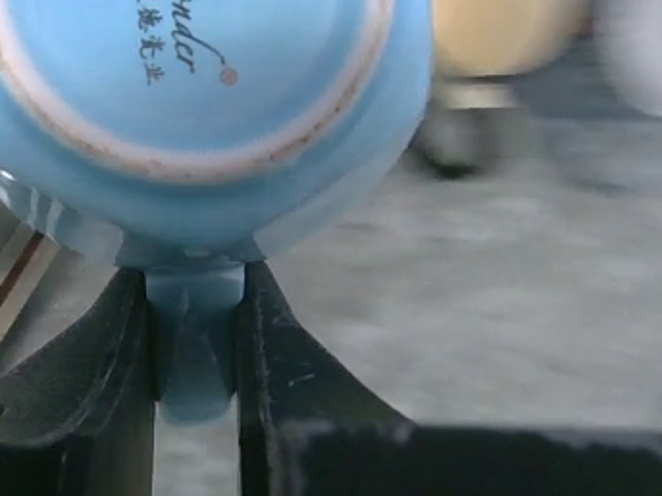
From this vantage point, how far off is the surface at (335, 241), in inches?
About 13.2 in from the camera.
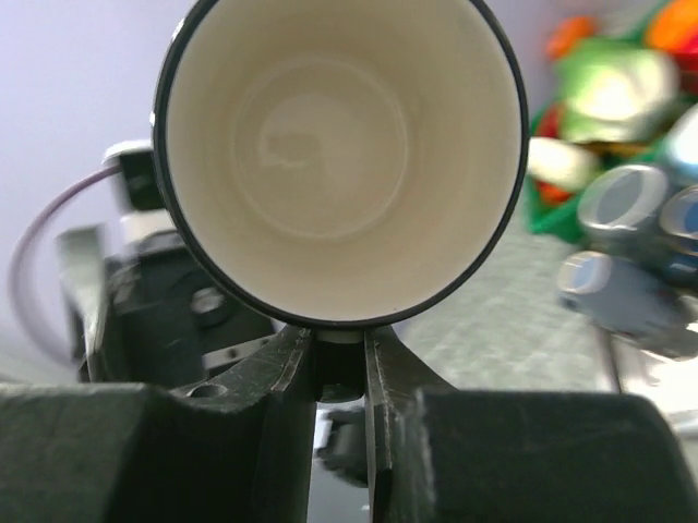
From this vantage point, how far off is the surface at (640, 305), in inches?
About 15.2 in from the camera.
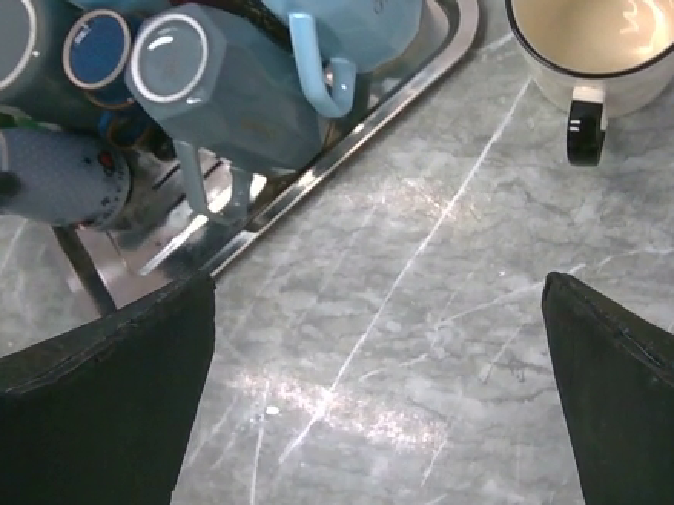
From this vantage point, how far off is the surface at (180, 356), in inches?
About 5.2 in from the camera.
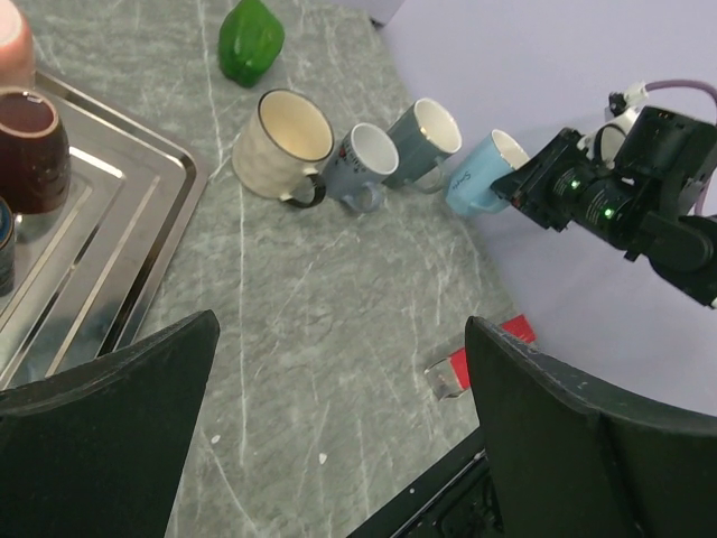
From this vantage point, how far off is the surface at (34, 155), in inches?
About 12.1 in from the camera.
